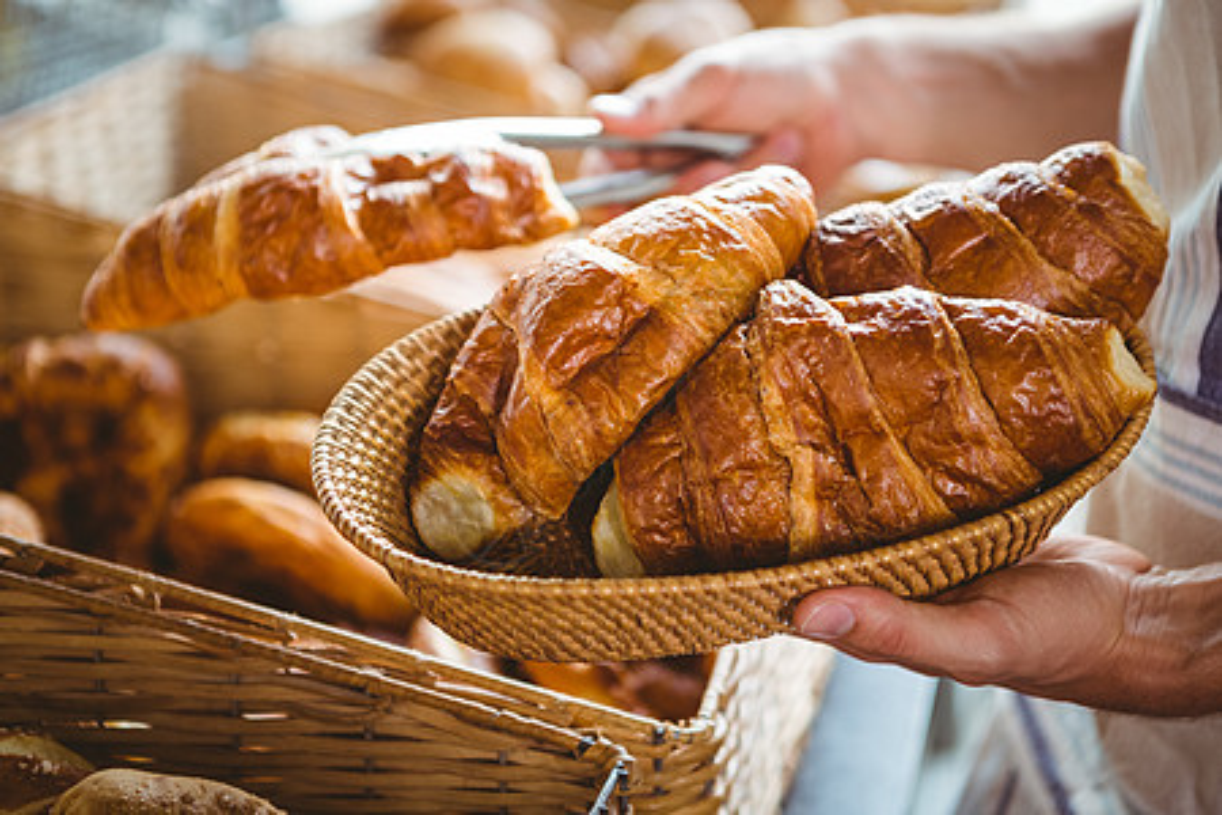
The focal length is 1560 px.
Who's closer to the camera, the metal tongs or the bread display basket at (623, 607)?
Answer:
the bread display basket
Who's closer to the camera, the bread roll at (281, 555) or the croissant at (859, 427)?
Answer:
the croissant
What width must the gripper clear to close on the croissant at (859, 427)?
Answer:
8.5 cm
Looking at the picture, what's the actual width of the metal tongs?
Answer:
3.5 cm
